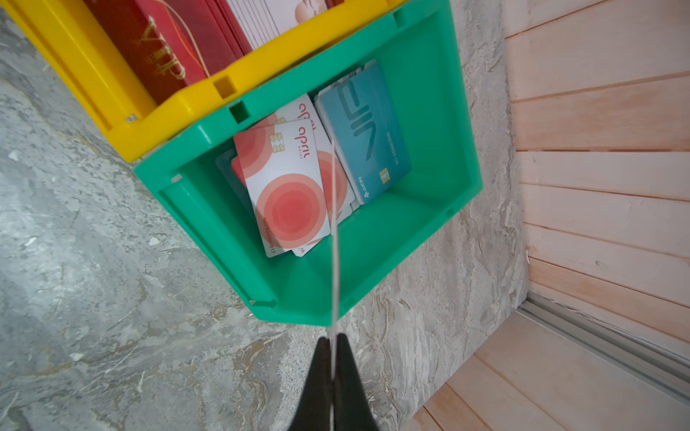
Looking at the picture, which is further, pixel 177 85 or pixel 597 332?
pixel 597 332

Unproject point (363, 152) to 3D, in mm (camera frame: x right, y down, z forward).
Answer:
(26, -44, 188)

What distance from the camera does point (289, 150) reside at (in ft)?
0.55

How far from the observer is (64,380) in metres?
0.16

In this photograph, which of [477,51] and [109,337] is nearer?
[109,337]

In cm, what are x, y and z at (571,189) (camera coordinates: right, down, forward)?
(31.3, -2.7, 31.0)

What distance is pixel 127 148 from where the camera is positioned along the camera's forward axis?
115mm

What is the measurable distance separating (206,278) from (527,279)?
1.587 ft

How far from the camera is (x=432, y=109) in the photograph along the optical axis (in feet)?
0.53

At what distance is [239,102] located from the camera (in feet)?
0.32

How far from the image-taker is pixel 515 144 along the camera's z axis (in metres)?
0.34

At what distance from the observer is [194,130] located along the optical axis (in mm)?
94

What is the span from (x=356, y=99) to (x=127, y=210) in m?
0.17

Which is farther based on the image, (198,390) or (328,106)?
(198,390)

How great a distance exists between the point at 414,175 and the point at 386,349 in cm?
20.1

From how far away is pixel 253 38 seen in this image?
0.478 feet

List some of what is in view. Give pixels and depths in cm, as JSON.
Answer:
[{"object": "green plastic bin", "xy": [298, 291], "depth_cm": 16.5}]

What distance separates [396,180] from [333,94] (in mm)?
84
